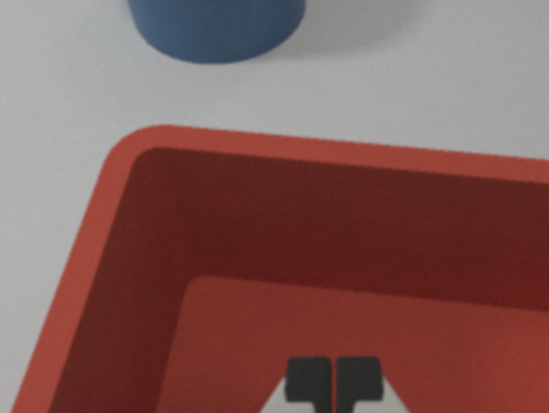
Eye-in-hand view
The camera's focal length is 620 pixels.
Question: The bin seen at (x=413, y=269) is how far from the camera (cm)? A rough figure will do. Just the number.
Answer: 21

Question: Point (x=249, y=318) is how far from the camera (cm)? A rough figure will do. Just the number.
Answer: 23

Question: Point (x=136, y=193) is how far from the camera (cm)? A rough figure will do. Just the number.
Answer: 18

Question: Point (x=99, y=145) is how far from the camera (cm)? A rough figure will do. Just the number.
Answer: 28

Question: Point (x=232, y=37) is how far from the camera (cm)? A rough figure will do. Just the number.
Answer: 29

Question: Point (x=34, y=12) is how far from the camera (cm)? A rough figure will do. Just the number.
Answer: 33

